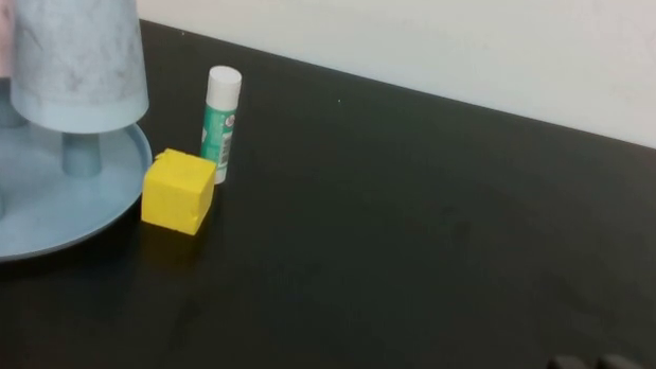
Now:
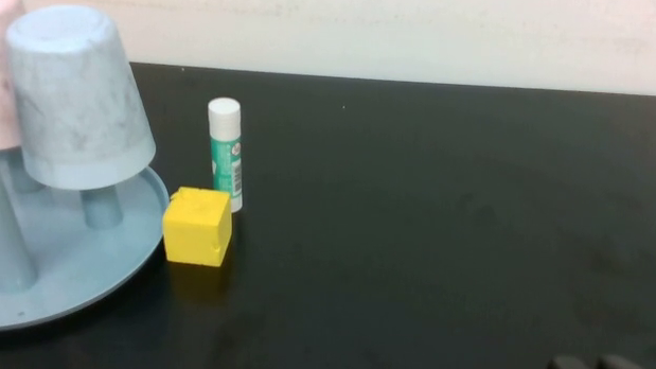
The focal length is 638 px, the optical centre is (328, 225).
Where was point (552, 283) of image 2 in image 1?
[517, 307]
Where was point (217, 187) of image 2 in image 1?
[204, 155]
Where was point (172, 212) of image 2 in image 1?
[155, 172]
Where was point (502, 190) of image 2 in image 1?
[482, 209]
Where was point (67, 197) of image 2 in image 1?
[47, 139]
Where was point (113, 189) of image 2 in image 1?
[97, 139]
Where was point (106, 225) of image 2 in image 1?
[83, 174]
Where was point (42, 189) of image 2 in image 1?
[23, 126]
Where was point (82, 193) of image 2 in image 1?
[64, 137]
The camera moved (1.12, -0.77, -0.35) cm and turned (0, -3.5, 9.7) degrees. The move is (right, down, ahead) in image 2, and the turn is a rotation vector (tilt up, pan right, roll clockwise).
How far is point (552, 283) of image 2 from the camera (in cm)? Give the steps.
Same point in image 1: (517, 307)
Lens distortion: small
Without the rotation = (517, 307) rotated by (0, 3.5, -9.7) degrees = (572, 272)
Disparity in x = 572 − 552 = 20 px
Pixels from centre = 572 − 328 = 244 px
Depth = (focal length × move right − pixels from centre × move ahead) / disparity = (638 × 1.12 − 244 × (-0.35)) / 20 = (714.56 − (-85.4)) / 20 = 799.96 / 20 = 40.0 cm
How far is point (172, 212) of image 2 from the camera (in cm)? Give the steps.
Same point in image 1: (155, 172)
Lens distortion: small
Without the rotation = (155, 172) rotated by (0, 3.5, -9.7) degrees = (190, 199)
Disparity in x = 190 − 172 = 18 px
Pixels from centre = 190 − 328 = -138 px
Depth = (focal length × move right − pixels from centre × move ahead) / disparity = (638 × 1.12 − (-138) × (-0.35)) / 18 = (714.56 − 48.3) / 18 = 666.26 / 18 = 37.0 cm
